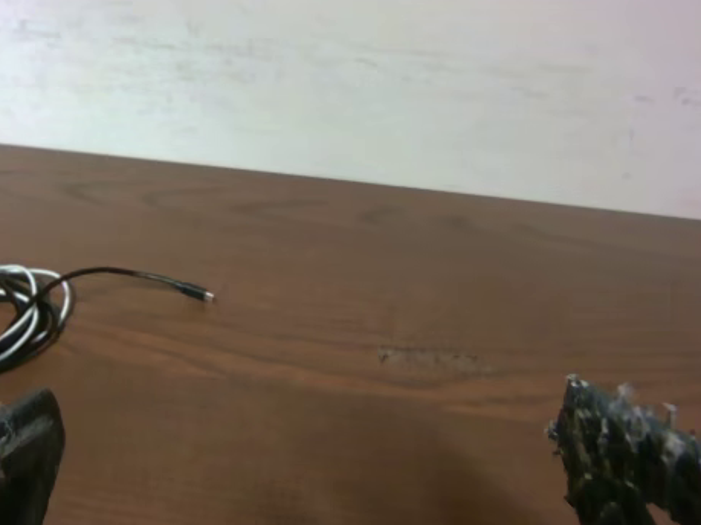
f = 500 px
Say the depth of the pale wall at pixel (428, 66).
53.2cm

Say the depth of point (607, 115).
55.9cm

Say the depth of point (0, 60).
53.7cm

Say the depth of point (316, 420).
30.0cm

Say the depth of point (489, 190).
60.3cm

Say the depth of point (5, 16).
51.2cm

